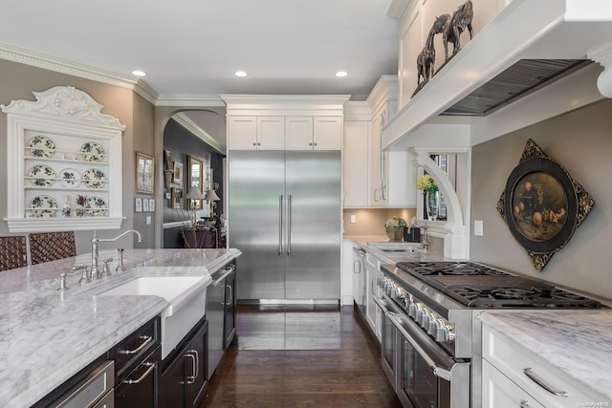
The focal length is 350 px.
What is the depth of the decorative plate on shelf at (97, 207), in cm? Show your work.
Opposite edges: (84, 206), (107, 206)
Actual size ~ 26.0 cm
Size in pixels = 107 - 84 = 23 px
Distance = focal length * actual size / size in pixels = 350 * 26.0 / 23 = 395.7 cm
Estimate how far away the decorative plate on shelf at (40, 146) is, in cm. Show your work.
Opposite edges: (27, 146), (55, 146)
Actual size ~ 29.7 cm
Size in pixels = 55 - 27 = 28 px
Distance = focal length * actual size / size in pixels = 350 * 29.7 / 28 = 371.2 cm
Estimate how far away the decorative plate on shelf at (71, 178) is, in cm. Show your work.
Opposite edges: (59, 177), (80, 177)
Actual size ~ 23.8 cm
Size in pixels = 80 - 59 = 21 px
Distance = focal length * actual size / size in pixels = 350 * 23.8 / 21 = 396.7 cm
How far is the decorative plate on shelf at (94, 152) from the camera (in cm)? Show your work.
Opposite edges: (80, 151), (105, 151)
Actual size ~ 28.2 cm
Size in pixels = 105 - 80 = 25 px
Distance = focal length * actual size / size in pixels = 350 * 28.2 / 25 = 394.8 cm
